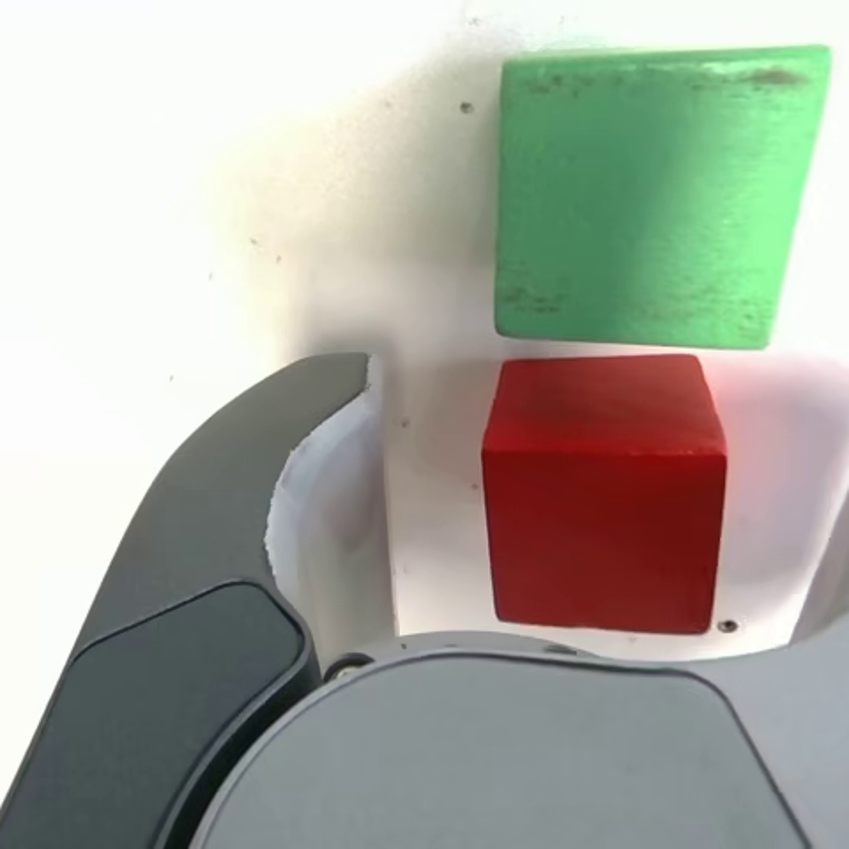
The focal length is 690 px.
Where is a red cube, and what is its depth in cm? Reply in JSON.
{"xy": [604, 458], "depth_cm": 11.6}
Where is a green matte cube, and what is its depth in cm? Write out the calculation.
Location: (655, 167)
Opposite edges: (500, 189), (800, 198)
Span in the image = √((800 - 500)² + (198 - 189)²) = 300 px
Real span ≈ 3.9 cm
Distance from the camera = focal length · real span / span in the image = 690 · 3.9 / 300 = 9.0 cm
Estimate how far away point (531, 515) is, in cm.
12.4
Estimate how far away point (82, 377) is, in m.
0.19
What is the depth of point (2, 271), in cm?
17.7
